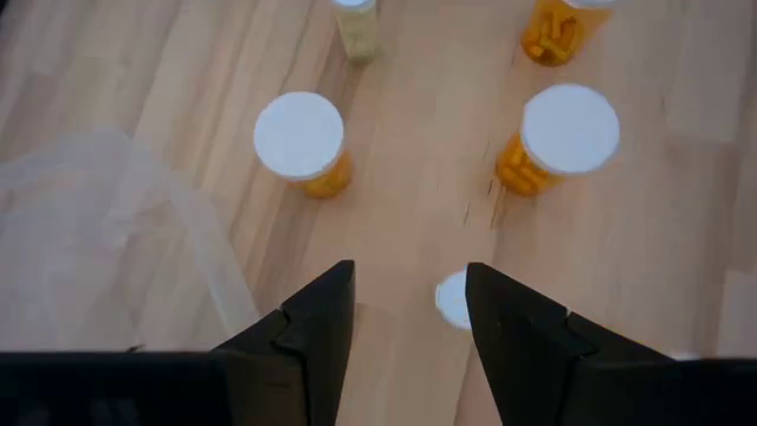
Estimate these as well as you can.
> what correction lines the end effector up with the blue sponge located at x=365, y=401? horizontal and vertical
There isn't a blue sponge in this view.
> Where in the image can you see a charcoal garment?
I'd need a view that shows the charcoal garment, and this one doesn't.
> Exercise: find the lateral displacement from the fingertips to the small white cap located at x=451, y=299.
2.2 centimeters to the right
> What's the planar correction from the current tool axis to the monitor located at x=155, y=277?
I can't spot any monitor.
